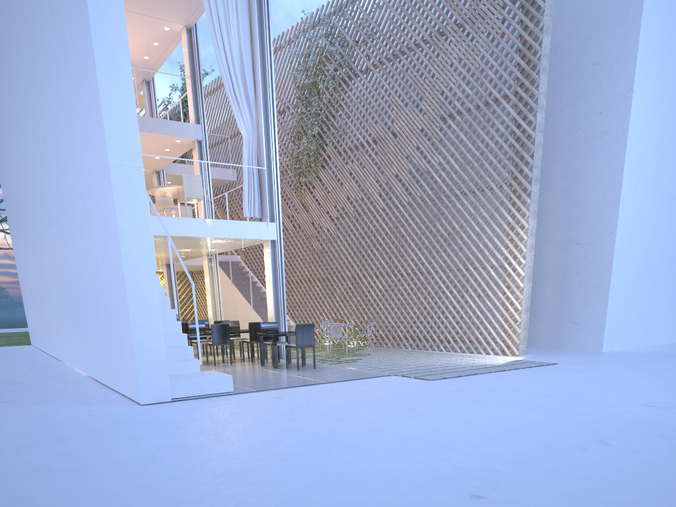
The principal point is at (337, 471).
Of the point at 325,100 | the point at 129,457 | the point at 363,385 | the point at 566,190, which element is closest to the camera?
the point at 129,457

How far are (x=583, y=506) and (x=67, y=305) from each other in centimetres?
533

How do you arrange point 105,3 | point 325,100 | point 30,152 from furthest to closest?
1. point 325,100
2. point 30,152
3. point 105,3

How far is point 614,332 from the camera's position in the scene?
6.01 m

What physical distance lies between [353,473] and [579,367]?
140 inches

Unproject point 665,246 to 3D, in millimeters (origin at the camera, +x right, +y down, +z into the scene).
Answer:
(3701, -2549, 6145)

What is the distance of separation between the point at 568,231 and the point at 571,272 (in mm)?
443

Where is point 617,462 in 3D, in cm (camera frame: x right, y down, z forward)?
(107, -4, 207)

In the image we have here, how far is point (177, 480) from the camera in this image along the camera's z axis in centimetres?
200

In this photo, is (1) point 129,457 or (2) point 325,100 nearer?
(1) point 129,457

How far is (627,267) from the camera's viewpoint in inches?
230

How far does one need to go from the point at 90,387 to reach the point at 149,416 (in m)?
1.51

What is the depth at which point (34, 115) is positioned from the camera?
4.87 metres

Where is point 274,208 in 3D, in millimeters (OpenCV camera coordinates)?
(-649, -2707, 5591)

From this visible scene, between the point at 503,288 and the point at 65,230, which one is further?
the point at 503,288

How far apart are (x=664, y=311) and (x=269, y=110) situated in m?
4.97

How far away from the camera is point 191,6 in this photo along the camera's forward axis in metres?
5.98

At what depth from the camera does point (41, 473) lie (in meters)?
2.14

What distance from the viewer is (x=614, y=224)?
18.4 ft

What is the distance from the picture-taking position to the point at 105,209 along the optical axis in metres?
3.35

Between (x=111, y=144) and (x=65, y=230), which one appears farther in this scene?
(x=65, y=230)

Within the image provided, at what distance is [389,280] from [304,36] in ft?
11.6

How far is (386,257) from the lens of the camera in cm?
682
